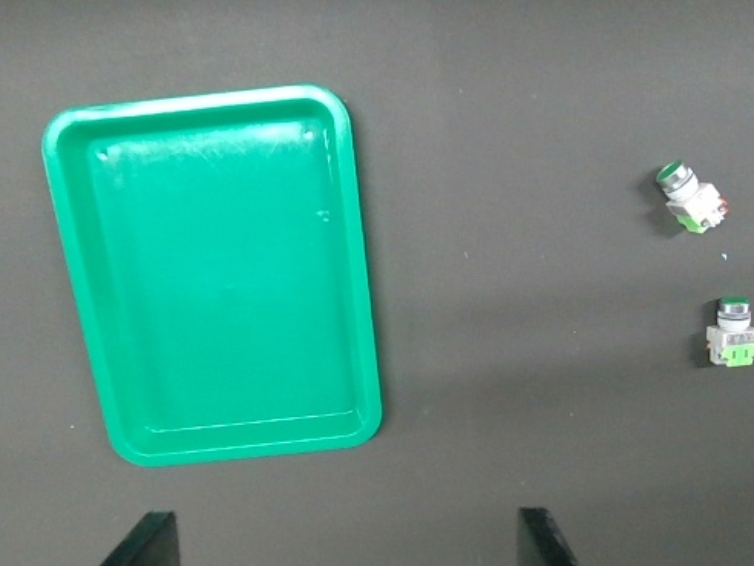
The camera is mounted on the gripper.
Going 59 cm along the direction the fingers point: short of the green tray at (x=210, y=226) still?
no

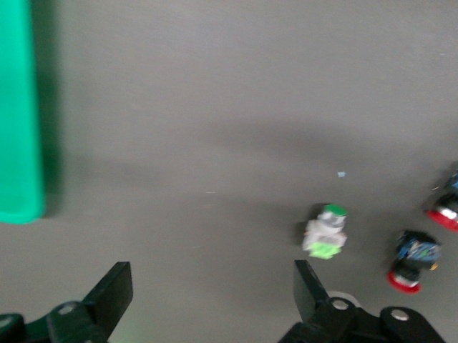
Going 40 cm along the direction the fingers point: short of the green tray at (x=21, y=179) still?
no

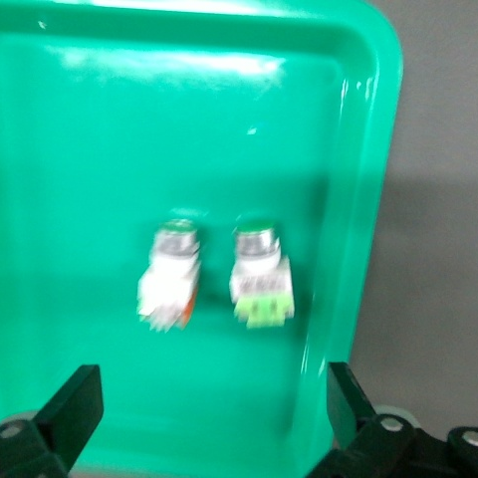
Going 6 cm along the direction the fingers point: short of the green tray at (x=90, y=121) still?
yes

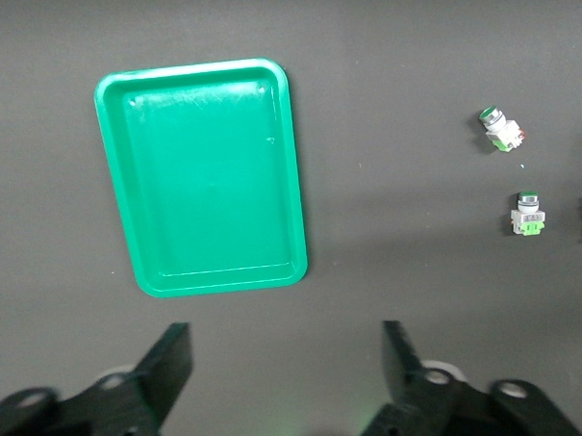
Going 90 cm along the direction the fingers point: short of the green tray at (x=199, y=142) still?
no

